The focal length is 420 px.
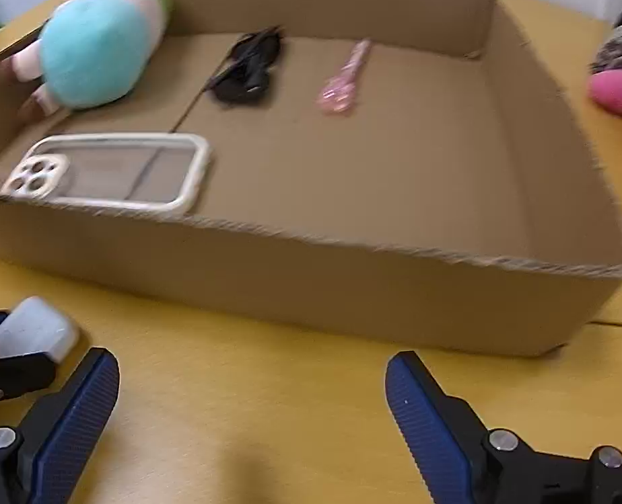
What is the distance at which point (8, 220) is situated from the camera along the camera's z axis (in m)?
0.16

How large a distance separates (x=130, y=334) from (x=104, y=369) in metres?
0.10

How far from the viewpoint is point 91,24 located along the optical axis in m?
0.25

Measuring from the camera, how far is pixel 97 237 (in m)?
0.15

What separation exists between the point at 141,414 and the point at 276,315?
79 millimetres

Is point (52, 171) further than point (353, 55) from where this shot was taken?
No

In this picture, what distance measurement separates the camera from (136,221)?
13.8cm

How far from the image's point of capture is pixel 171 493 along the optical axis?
0.477ft

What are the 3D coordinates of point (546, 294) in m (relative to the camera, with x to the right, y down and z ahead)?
(0.088, 0.016, 0.135)

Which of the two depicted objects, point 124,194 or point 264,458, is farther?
point 124,194

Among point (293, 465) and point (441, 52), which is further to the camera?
point (441, 52)

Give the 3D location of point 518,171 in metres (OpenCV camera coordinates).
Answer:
(0.153, -0.056, 0.270)

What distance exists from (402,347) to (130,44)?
0.975 ft

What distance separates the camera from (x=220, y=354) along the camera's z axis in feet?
0.62

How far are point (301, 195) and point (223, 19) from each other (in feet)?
0.92

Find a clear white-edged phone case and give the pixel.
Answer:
(112, 175)

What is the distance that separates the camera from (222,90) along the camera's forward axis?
1.031 feet

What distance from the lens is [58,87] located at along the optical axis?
272 millimetres
